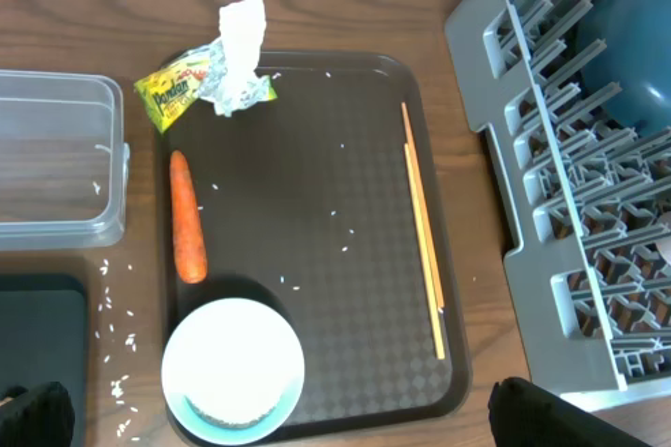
Splitting the photo down the middle, which half would be wrong to throw away if the orange carrot is needed, right or left?
left
Relative to the orange carrot, is steering to the right a move away from or toward it?
away from
